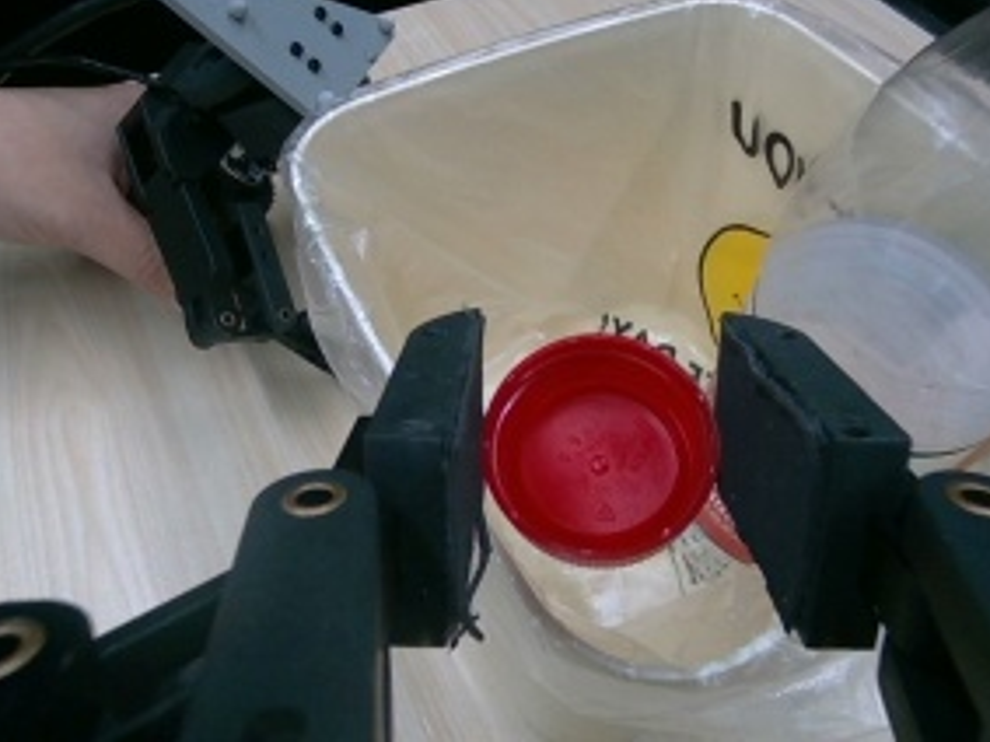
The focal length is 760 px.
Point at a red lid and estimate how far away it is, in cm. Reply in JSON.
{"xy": [599, 446], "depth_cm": 9.5}
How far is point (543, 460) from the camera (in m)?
0.095
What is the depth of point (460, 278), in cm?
25.6
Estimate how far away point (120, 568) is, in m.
0.262
